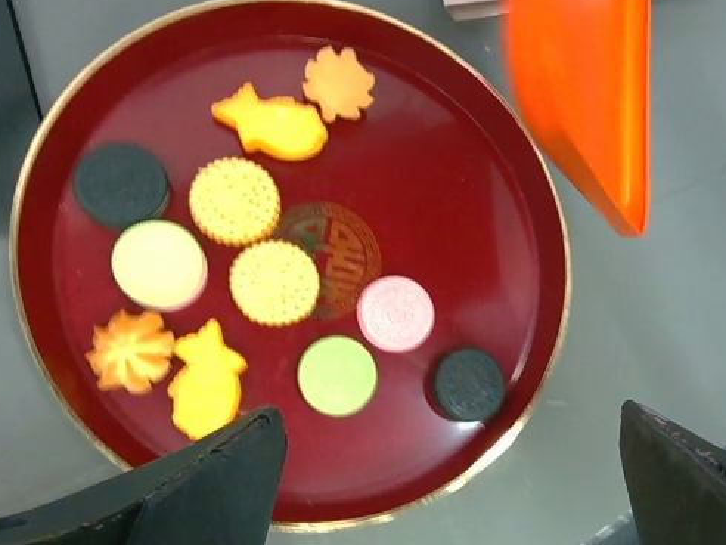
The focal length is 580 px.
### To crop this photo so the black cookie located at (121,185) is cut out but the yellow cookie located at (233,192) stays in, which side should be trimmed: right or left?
Left

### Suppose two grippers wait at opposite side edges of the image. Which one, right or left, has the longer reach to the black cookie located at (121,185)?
Right

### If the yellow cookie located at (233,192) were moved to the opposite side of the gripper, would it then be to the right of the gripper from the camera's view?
Yes

